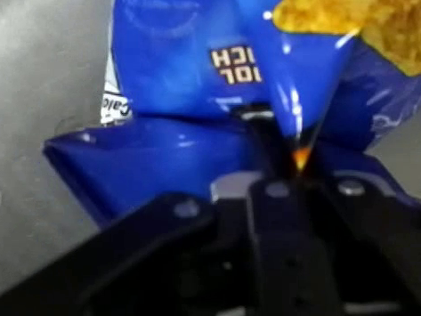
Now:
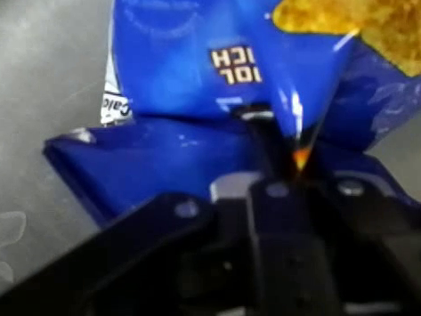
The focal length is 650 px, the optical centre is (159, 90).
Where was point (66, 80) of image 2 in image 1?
[40, 71]
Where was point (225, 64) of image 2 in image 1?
moved
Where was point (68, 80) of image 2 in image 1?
[42, 71]
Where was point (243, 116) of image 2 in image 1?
moved
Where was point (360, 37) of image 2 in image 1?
moved
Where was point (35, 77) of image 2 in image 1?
[12, 68]
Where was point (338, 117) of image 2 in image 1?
on the gripper
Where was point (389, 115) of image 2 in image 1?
on the gripper
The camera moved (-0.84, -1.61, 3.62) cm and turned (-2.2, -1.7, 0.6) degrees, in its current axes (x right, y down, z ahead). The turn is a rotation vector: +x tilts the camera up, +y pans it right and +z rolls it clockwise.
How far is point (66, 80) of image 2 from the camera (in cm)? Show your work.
Same point in image 1: (40, 71)
Lens distortion: small
Corrected for the turn = (40, 71) rotated by (2.2, 1.7, -0.6) degrees = (59, 47)
Shift in y = 47 - 80 = -33 px
Pixels from centre = 47 - 90 = -43 px
Depth = (focal length * move down - pixels from centre * move ahead) / shift = (650 * (-1.61) - (-43) * 3.62) / (-33) = (-1046.5 - (-155.66)) / (-33) = -890.84 / (-33) = 27.0 cm
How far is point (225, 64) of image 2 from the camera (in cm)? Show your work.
Same point in image 1: it moved, so can't triangulate
Estimated depth: about 15.1 cm
